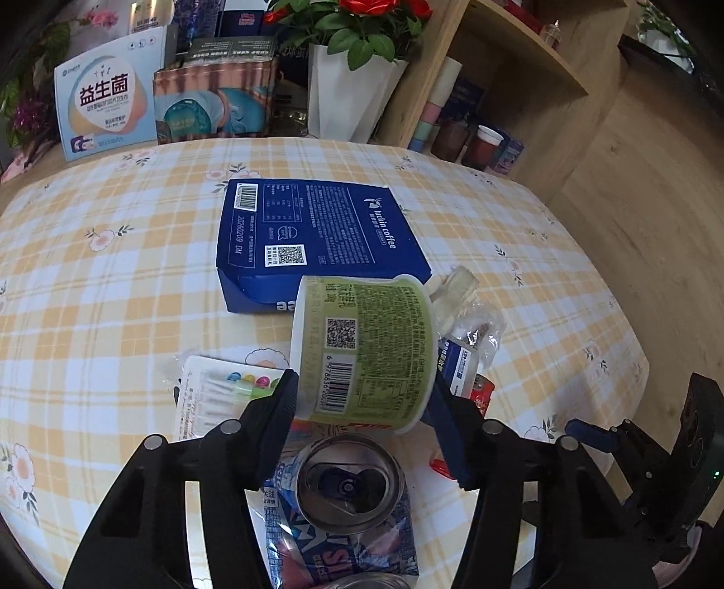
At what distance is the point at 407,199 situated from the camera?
1.120ft

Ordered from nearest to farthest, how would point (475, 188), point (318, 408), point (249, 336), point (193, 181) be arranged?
point (318, 408), point (249, 336), point (193, 181), point (475, 188)

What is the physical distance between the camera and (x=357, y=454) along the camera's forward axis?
0.118m

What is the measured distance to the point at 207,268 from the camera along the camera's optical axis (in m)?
0.200

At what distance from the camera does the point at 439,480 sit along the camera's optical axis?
151mm

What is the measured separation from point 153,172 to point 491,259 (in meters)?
0.445

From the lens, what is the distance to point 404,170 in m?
0.398

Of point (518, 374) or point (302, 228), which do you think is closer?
point (302, 228)

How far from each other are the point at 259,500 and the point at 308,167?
0.352 meters

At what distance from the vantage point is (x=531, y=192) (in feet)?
1.935

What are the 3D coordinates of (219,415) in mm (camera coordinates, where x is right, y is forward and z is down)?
(-80, 134, 65)

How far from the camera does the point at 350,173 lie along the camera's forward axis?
0.343 m

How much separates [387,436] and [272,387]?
0.079m

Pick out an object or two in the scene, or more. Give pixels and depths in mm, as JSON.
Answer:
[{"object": "blue Luckin Coffee box", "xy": [316, 236], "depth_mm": 195}, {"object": "crushed blue can", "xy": [348, 489], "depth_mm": 110}, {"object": "white flower pot", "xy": [348, 94], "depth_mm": 364}, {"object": "green-labelled white paper cup", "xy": [366, 349], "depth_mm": 108}, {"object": "white candy packet", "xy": [222, 389], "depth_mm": 143}]

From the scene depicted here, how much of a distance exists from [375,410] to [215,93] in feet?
1.489

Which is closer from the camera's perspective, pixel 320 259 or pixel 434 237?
pixel 320 259

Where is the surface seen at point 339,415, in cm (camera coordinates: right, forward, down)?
(-0.9, 11.2, 4.9)

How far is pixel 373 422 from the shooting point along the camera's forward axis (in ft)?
0.374
